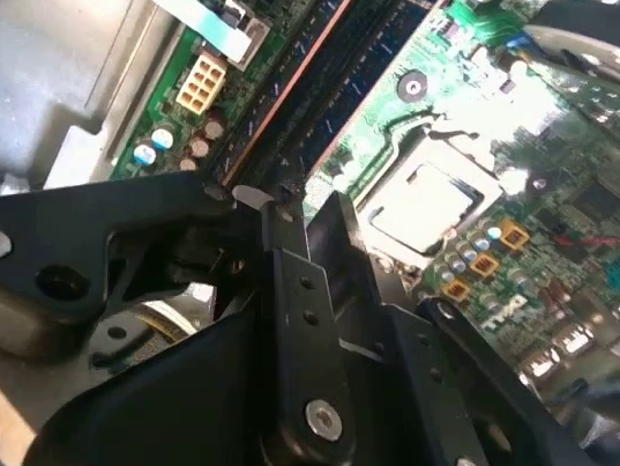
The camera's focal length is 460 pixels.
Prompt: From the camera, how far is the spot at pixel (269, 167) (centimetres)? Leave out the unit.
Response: 17.6

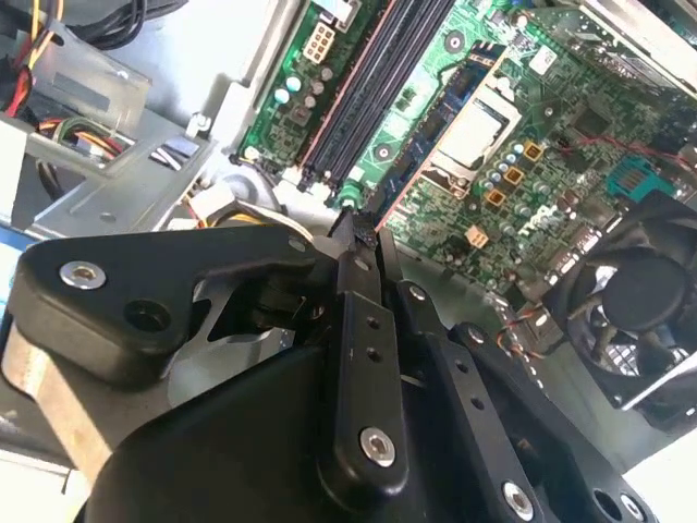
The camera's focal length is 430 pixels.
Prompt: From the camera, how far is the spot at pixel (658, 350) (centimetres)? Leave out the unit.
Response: 20.2

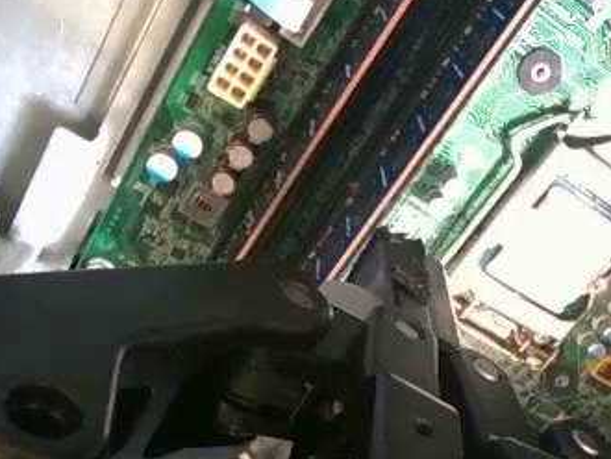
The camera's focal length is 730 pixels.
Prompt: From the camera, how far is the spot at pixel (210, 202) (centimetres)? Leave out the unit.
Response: 20.9

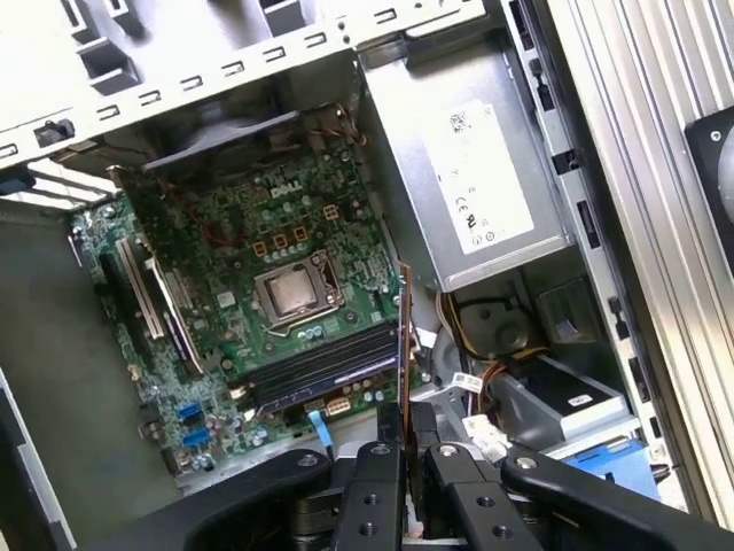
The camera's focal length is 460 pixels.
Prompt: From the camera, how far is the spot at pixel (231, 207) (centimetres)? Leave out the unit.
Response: 38.5

